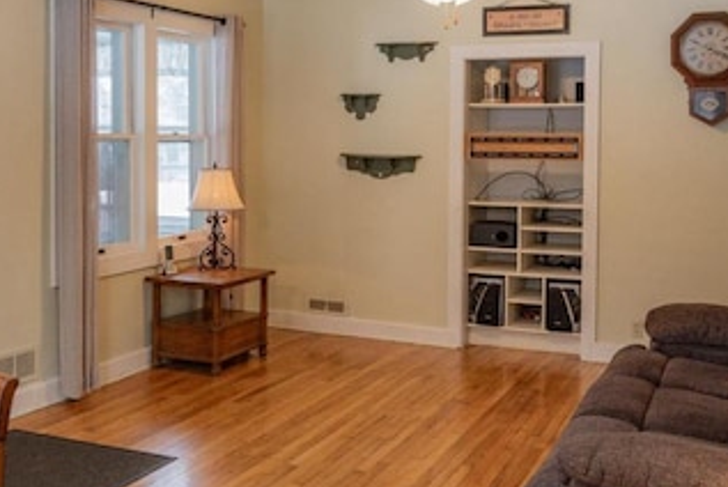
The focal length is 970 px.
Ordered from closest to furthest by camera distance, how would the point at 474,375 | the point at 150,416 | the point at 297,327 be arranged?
the point at 150,416 → the point at 474,375 → the point at 297,327

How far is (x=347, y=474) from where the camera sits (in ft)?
13.7

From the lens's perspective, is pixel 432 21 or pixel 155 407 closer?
pixel 155 407

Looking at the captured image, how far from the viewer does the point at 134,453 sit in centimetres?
435

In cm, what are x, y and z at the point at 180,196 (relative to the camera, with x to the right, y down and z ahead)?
(-120, -31, 631)

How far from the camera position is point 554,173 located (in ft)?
21.5

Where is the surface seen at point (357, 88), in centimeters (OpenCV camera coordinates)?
(-5, -109, 676)

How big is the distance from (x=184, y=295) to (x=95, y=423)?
4.81ft

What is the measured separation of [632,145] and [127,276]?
3.19 metres

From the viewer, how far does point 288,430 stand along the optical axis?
4.75 meters

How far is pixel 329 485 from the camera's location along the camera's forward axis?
404 cm

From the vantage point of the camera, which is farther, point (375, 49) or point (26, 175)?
point (375, 49)

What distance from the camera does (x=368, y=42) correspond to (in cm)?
668

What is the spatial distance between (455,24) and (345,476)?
339 centimetres

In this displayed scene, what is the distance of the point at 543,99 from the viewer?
20.8 feet

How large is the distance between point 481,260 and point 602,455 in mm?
4315

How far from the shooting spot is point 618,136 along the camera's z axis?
6.12 metres

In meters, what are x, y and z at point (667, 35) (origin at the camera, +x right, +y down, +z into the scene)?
(1.87, -1.28, 5.94)

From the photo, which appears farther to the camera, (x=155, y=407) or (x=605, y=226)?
(x=605, y=226)

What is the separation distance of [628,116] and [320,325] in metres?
2.58

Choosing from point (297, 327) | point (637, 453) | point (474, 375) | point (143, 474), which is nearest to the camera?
point (637, 453)

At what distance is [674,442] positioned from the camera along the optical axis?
2600 millimetres

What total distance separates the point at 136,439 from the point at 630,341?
3215mm
